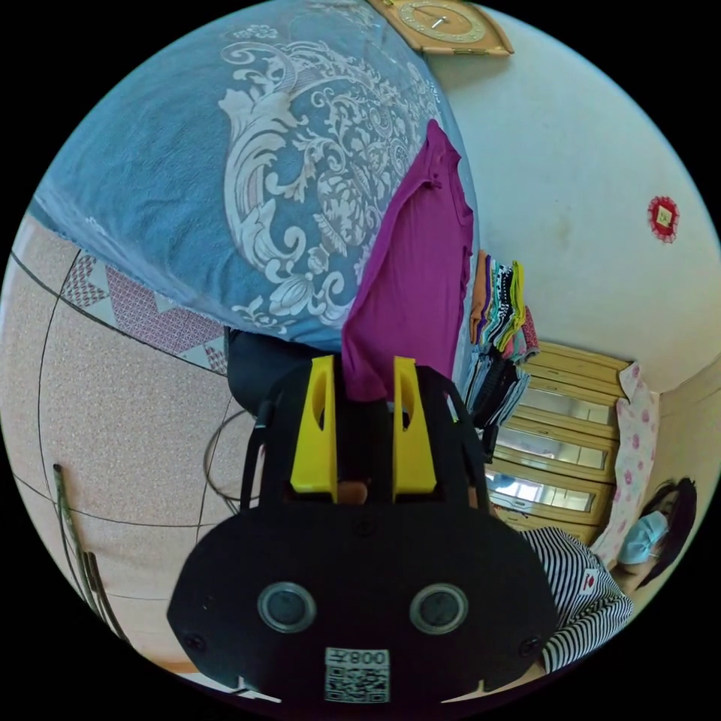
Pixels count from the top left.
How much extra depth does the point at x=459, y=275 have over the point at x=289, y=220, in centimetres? about 56.2 centimeters
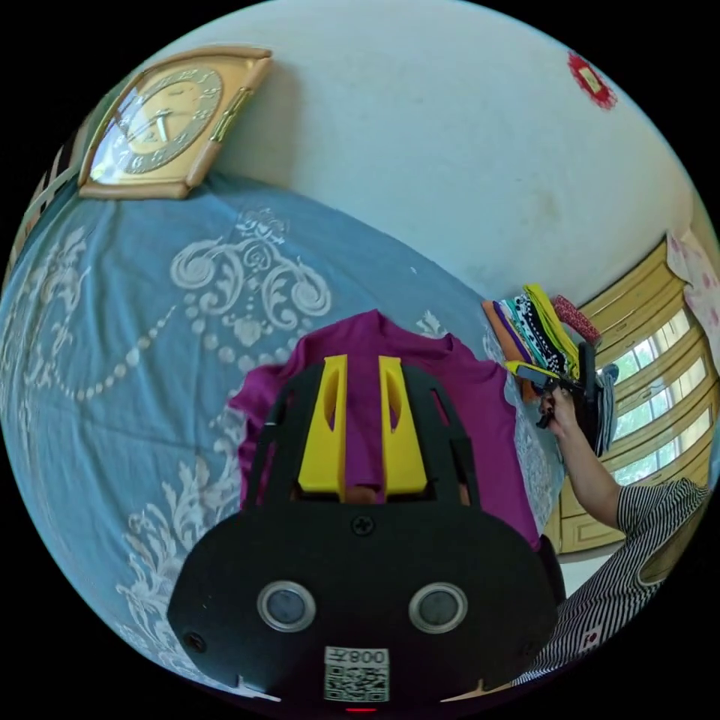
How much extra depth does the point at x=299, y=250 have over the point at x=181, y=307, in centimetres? about 17.2 centimeters
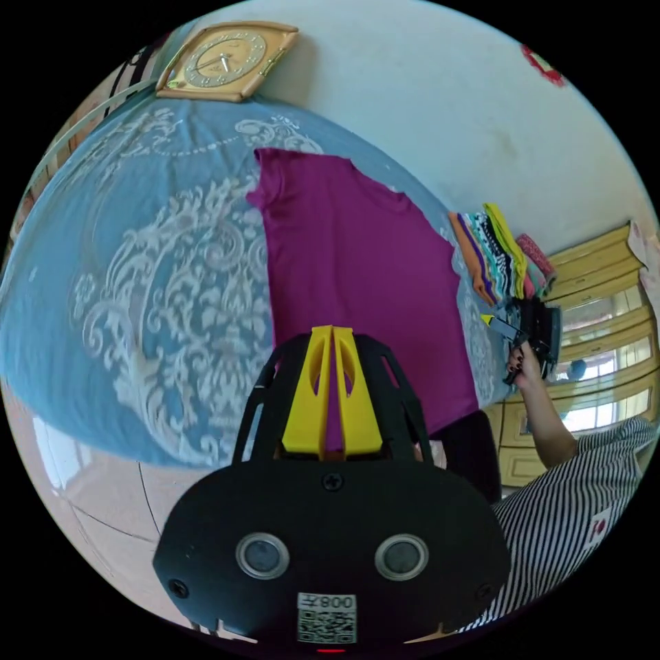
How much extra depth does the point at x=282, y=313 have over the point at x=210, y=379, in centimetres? about 7.4 centimeters
